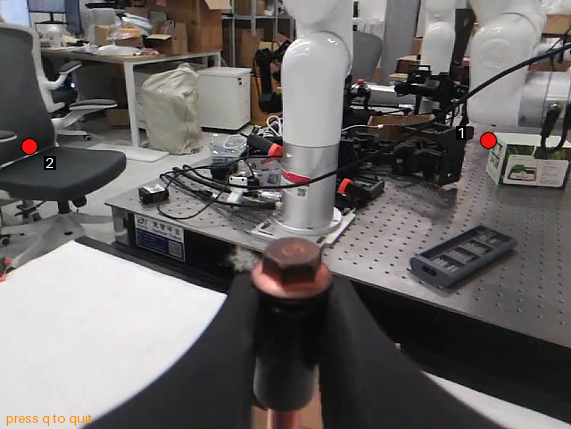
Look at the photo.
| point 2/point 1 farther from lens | point 2 |
